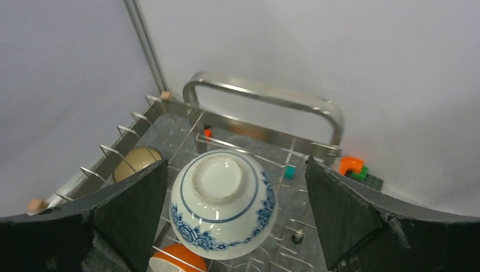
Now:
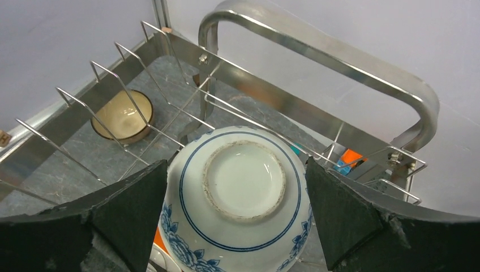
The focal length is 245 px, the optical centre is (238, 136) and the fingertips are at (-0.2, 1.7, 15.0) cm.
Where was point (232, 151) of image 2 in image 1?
[209, 163]
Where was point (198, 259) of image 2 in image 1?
[197, 233]
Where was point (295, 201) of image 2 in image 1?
[253, 187]
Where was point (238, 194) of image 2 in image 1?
[215, 188]
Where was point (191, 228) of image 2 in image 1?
[190, 214]
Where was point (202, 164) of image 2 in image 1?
[191, 173]
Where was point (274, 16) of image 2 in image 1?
[225, 77]
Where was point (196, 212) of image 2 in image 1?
[191, 205]
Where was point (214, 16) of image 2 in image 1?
[191, 83]
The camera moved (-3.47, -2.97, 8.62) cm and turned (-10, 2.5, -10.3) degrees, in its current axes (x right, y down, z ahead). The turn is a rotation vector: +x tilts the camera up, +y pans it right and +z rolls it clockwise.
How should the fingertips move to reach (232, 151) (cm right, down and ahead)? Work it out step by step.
Match in image 1: (209, 163)
Lens distortion: small
Corrected for the turn = (209, 163) rotated by (10, -2.5, 10.3) degrees = (198, 114)
Shift in y = 114 − 151 = -37 px
Pixels from centre = 114 − 136 = -22 px
Depth = (focal length × move down − pixels from centre × move ahead) ÷ shift = (245 × (-2.97) − (-22) × 8.62) ÷ (-37) = (-727.65 − (-189.64)) ÷ (-37) = -538.01 ÷ (-37) = 14.5 cm
Right of the camera = (x − centre x) × depth ÷ focal length = (232 − 238) × 14.5 ÷ 245 = -0.4 cm
Down from the camera = (y − centre y) × depth ÷ focal length = (151 − 136) × 14.5 ÷ 245 = 0.9 cm
From the fingertips = (right, down, depth) − fingertips = (-0.4, 0.9, 14.5) − (-0.2, 1.7, 15.0) = (-0.2, -0.8, -0.5) cm
Between the fingers? yes
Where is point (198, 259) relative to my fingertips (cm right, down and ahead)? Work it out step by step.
Match in image 1: (197, 233)
Lens distortion: small
Corrected for the turn = (197, 233) rotated by (10, -2.5, 10.3) degrees = (176, 178)
Shift in y = 178 − 259 = -81 px
Pixels from centre = 178 − 136 = 42 px
Depth = (focal length × move down − pixels from centre × move ahead) ÷ shift = (245 × (-2.97) − 42 × 8.62) ÷ (-81) = (-727.65 − 362.04) ÷ (-81) = -1089.69 ÷ (-81) = 13.5 cm
Right of the camera = (x − centre x) × depth ÷ focal length = (198 − 238) × 13.5 ÷ 245 = -2.2 cm
Down from the camera = (y − centre y) × depth ÷ focal length = (259 − 136) × 13.5 ÷ 245 = 6.8 cm
From the fingertips = (right, down, depth) − fingertips = (-2.2, 6.8, 13.5) − (-0.2, 1.7, 15.0) = (-2.0, 5.1, -1.5) cm
Between the fingers? no
